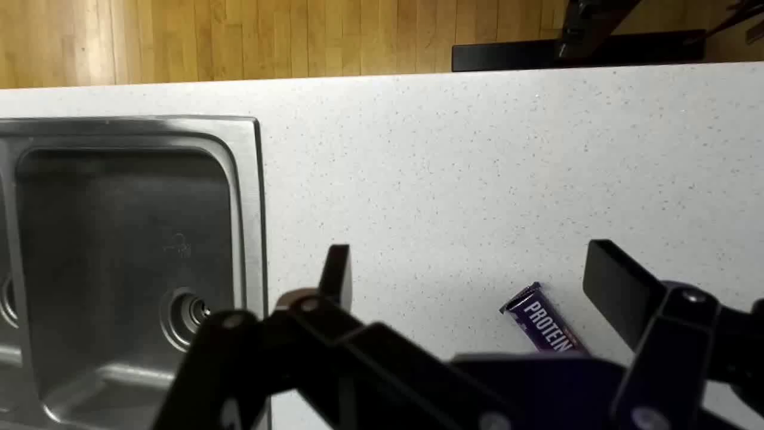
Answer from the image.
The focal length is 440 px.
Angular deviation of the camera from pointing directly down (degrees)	17
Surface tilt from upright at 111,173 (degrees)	61
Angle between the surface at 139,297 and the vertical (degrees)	82
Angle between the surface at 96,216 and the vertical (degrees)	50
